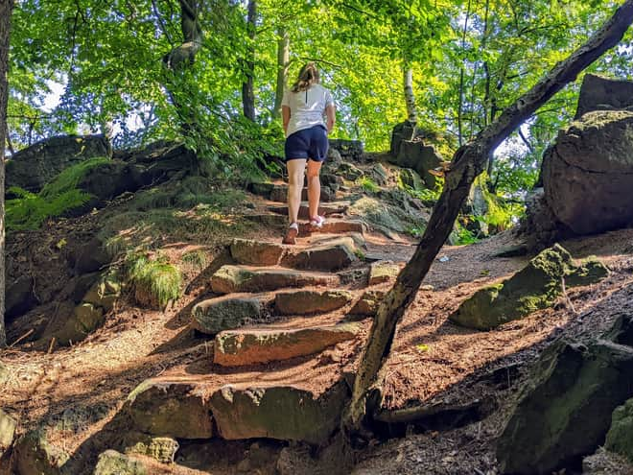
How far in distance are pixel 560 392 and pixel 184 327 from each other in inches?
170

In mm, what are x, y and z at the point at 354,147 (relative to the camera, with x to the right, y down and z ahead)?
(990, -2352, 13153)

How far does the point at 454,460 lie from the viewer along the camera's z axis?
3.08 metres

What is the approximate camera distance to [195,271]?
6817 millimetres

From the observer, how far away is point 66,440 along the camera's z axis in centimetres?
449

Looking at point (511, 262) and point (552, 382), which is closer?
point (552, 382)

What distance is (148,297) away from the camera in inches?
255

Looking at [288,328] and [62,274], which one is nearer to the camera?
[288,328]

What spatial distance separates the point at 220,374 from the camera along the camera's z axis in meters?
4.81

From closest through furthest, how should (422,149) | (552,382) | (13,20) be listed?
(552,382) < (13,20) < (422,149)

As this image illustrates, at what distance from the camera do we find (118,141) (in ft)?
30.4

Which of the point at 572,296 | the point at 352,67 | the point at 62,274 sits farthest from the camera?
the point at 352,67

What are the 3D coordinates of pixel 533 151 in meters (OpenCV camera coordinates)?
(7.30, -2.90, 16.81)

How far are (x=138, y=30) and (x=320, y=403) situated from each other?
834 centimetres

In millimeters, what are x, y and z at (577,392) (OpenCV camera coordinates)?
(1415, 841, 2703)

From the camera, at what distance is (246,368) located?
4.84 m

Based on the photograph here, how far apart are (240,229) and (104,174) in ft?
12.7

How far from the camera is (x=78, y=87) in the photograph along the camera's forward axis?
29.5 feet

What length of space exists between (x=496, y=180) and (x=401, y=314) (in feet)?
44.9

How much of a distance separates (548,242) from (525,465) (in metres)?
4.25

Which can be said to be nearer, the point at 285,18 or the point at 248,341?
the point at 248,341

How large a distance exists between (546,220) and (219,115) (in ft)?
17.5

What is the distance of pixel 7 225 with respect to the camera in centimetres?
878
